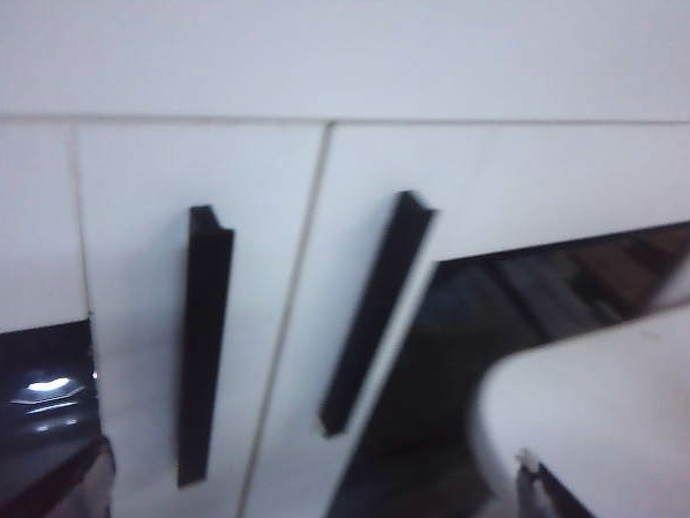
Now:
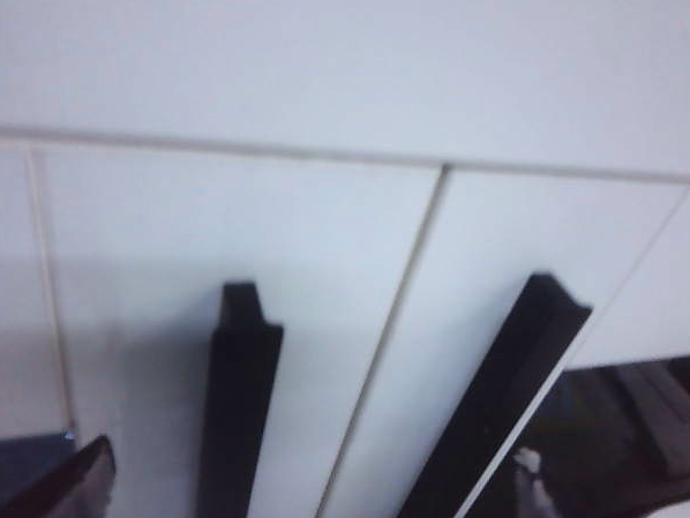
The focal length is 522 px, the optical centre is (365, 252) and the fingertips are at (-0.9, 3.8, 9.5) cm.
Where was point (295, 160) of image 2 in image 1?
[230, 125]
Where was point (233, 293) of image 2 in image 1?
[197, 212]
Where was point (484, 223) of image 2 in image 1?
[361, 158]
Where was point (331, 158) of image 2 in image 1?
[254, 121]
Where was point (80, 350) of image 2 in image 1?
[96, 259]
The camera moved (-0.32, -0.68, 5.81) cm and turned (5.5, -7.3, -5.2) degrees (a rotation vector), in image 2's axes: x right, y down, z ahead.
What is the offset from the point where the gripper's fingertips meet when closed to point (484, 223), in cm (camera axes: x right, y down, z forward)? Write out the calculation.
In image 1: (361, 158)
Lens distortion: small
With the camera's turn undone = (361, 158) rotated by (-5.5, 7.3, 5.2) degrees = (434, 211)
Shift in x = 434 − 484 = -50 px
Pixels from centre = 434 − 365 = 69 px
Depth = (focal length × move right − pixels from centre × move ahead) / shift = (522 × (-0.32) − 69 × 5.81) / (-50) = (-167.04 − 400.89) / (-50) = -567.93 / (-50) = 11.4 cm
Right of the camera = (x − centre x) × depth / focal length = (484 − 365) × 11.4 / 522 = 2.6 cm
Down from the camera = (y − centre y) × depth / focal length = (223 − 252) × 11.4 / 522 = -0.6 cm
From the fingertips = (right, down, depth) − fingertips = (2.6, -0.6, 11.4) − (-0.9, 3.8, 9.5) = (3.5, -4.4, 1.9) cm
Between the fingers? no
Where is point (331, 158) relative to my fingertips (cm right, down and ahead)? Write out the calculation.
In image 1: (254, 121)
Lens distortion: small, but the point shifts too little to triangulate reliably
Depth by eye ≈ 9.1 cm
Right of the camera = (x − centre x) × depth / focal length = (331 − 365) × 9.1 / 522 = -0.6 cm
Down from the camera = (y − centre y) × depth / focal length = (158 − 252) × 9.1 / 522 = -1.6 cm
From the fingertips = (right, down, depth) − fingertips = (-0.6, -1.6, 9.1) − (-0.9, 3.8, 9.5) = (0.3, -5.4, -0.4) cm
Between the fingers? no
